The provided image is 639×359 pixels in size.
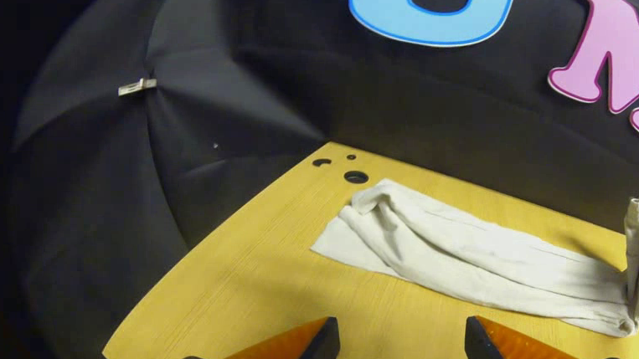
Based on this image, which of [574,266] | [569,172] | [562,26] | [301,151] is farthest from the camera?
[301,151]

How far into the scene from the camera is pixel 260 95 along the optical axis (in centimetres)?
65.4

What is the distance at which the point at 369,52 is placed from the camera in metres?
0.471

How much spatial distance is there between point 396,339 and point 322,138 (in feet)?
1.894

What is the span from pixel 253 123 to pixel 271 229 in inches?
14.43

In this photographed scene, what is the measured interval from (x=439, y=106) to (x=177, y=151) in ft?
2.138

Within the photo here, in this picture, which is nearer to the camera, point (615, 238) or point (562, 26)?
point (562, 26)

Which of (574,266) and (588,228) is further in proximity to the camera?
(588,228)

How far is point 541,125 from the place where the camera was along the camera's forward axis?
0.384 metres

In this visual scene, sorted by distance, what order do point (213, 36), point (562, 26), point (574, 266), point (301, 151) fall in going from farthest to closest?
point (301, 151)
point (213, 36)
point (574, 266)
point (562, 26)

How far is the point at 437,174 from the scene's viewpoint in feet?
2.022

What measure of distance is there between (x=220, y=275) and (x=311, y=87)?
0.482m

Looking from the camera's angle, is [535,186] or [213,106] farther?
[213,106]

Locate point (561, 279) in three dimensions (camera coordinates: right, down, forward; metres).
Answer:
(0.435, 0.210, 0.311)

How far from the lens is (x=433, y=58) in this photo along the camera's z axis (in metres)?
0.419

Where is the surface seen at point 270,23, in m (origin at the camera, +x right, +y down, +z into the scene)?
(-0.143, -0.396, 0.509)

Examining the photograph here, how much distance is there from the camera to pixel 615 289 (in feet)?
0.793

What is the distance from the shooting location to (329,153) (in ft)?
2.265

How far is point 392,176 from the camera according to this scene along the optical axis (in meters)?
0.601

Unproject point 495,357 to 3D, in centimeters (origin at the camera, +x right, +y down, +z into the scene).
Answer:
(7.0, 9.0, 7.3)

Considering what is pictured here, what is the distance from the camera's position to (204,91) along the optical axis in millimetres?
616

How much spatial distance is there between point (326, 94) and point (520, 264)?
57.8 centimetres

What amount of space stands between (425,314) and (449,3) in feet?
1.853
